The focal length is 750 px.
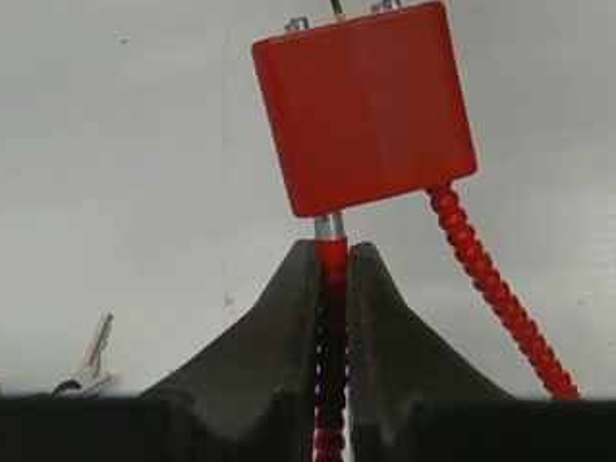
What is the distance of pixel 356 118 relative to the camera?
0.122 meters

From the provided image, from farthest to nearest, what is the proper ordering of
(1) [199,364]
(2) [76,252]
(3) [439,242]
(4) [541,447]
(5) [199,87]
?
(2) [76,252]
(5) [199,87]
(3) [439,242]
(1) [199,364]
(4) [541,447]

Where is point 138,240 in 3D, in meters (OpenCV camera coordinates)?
(-0.070, 0.003, 0.318)

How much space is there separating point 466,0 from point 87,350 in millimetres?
207

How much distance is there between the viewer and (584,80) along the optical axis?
23.7cm

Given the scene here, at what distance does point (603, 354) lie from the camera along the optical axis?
0.747 feet

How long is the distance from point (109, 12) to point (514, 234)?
0.211 metres

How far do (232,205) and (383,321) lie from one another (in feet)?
0.654

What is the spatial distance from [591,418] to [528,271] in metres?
0.215

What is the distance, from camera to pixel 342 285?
128 mm

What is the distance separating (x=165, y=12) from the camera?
0.325 meters

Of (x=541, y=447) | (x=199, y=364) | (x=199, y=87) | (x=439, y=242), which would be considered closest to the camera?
(x=541, y=447)

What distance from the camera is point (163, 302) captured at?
0.308m

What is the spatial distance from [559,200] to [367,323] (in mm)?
155

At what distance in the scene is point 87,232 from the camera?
1.090ft

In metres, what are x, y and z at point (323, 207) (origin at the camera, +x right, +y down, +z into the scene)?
(0.003, -0.004, 0.125)

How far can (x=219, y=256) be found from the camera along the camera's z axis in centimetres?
29.8

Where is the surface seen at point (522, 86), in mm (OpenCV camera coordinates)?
(72, -49, 247)

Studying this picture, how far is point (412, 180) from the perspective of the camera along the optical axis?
0.410 feet

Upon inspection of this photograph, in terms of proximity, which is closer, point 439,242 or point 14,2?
point 439,242

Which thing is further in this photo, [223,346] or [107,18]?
[107,18]

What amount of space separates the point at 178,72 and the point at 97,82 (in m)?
0.046

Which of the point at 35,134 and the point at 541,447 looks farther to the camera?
the point at 35,134
